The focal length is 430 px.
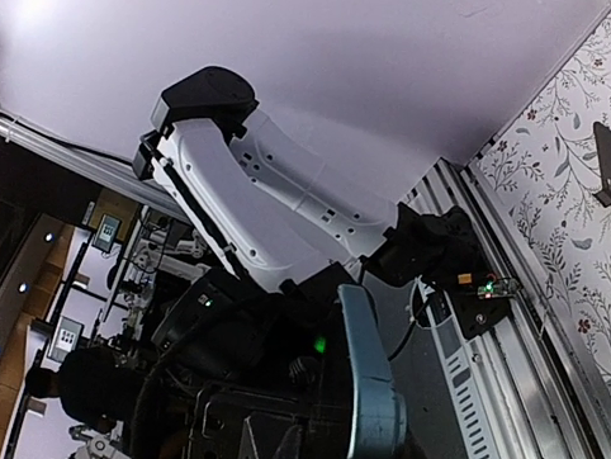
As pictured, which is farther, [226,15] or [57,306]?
[57,306]

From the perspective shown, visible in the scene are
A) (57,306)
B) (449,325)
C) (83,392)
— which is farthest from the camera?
(57,306)

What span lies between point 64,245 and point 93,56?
4300mm

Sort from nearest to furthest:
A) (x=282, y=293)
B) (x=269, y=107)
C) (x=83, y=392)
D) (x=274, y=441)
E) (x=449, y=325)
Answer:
(x=274, y=441)
(x=282, y=293)
(x=449, y=325)
(x=269, y=107)
(x=83, y=392)

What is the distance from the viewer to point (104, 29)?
0.53 m

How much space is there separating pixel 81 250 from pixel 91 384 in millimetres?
1866

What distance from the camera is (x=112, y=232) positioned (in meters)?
3.90

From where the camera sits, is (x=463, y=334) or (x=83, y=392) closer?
(x=463, y=334)

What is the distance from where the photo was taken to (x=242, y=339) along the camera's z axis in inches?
10.31

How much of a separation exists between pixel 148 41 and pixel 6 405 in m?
3.81

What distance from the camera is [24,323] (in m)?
3.48

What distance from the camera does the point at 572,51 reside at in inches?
20.50

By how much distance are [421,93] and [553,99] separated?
19.9 cm

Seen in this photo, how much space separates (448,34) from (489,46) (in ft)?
0.23

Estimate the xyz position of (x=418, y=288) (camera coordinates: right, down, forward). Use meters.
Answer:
(0.164, 0.086, 0.610)

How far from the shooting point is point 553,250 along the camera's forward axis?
426 mm

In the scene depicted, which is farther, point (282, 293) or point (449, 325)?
point (449, 325)

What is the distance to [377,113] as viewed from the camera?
0.64 m

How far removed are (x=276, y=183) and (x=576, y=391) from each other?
364mm

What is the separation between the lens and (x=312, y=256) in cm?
33.7

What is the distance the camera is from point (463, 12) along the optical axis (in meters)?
0.53

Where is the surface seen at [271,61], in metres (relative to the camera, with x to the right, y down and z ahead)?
(-0.050, -0.236, 0.579)

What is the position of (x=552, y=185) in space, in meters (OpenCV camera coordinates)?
(0.296, -0.052, 0.459)
